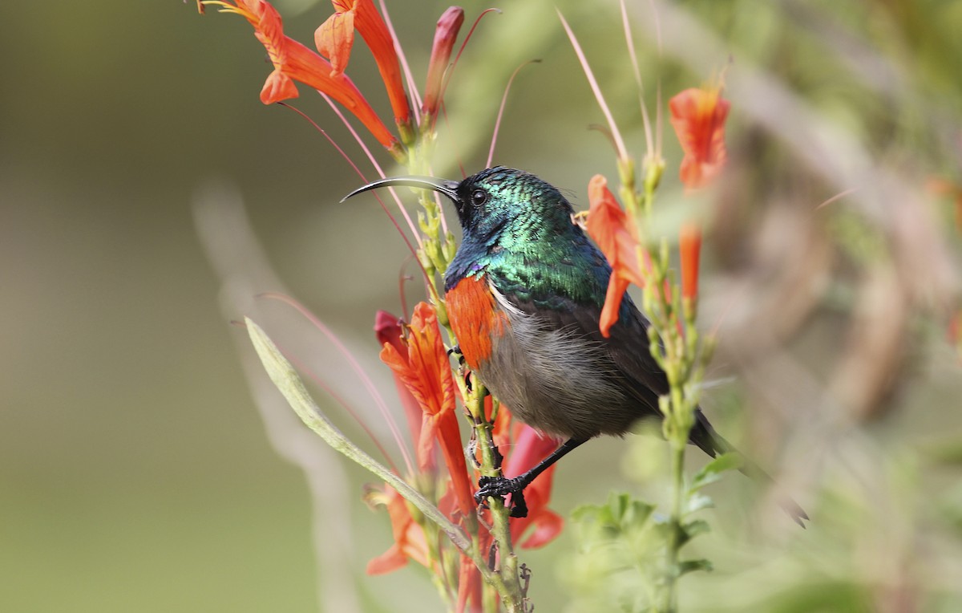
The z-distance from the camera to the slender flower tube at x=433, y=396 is 26 cm.
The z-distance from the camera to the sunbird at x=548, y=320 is 32 cm.
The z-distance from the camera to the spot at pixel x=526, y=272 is 32 cm.
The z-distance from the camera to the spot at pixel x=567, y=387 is 32 cm.
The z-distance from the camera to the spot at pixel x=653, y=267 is 22 cm.
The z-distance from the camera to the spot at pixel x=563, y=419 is 32 cm.
